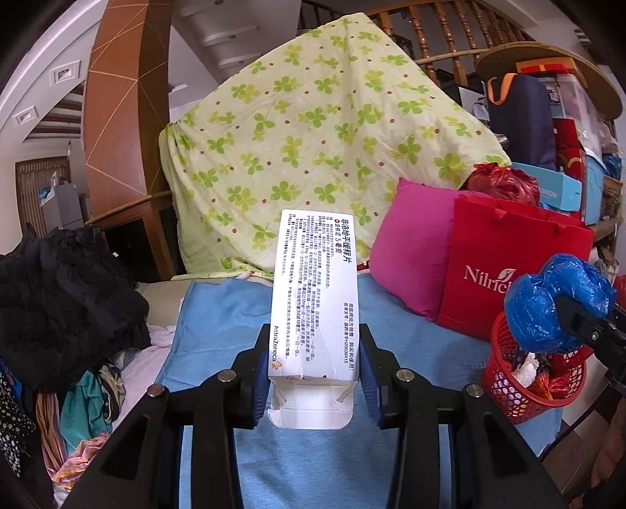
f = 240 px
### At what distance from the camera does the pink cushion at pixel [411, 255] appear?
a: 620 millimeters
b: 2615 millimeters
c: 302 millimeters
d: 1274 millimeters
a: 620 millimeters

### Compute the depth of the blue blanket at pixel [243, 313] in camera coordinates.
a: 1372 millimeters
b: 2599 millimeters
c: 383 millimeters
d: 725 millimeters
d: 725 millimeters

### Pixel [139, 148] is how far from the blue blanket at pixel [243, 313]?
a: 1383 millimeters
b: 833 millimeters
b: 833 millimeters

